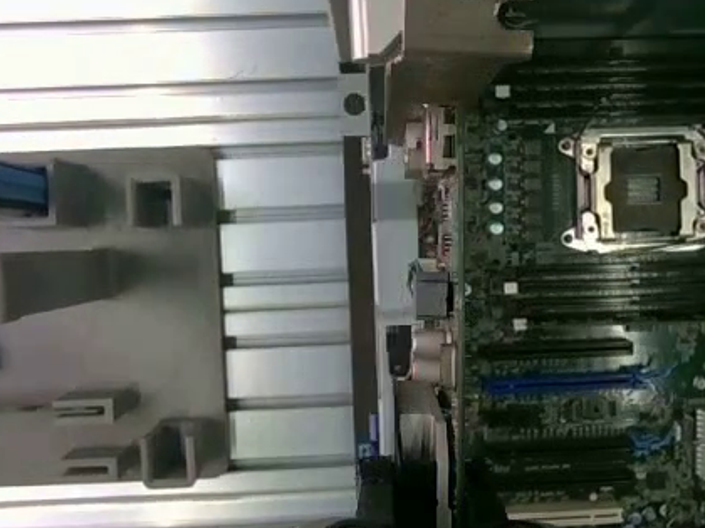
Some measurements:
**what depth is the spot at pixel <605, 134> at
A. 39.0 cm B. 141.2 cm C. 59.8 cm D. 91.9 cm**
A

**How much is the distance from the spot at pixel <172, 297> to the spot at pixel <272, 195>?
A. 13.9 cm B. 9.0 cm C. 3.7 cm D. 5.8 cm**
B

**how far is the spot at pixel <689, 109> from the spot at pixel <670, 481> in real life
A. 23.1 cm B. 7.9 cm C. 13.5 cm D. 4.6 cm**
A

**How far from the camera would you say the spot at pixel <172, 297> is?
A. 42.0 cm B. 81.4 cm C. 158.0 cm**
A

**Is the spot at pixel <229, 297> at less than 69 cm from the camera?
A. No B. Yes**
B

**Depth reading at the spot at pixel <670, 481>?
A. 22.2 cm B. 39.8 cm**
B

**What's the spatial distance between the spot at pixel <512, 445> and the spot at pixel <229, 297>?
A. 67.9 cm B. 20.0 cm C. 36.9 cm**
B

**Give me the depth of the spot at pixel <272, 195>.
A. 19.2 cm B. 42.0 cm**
B

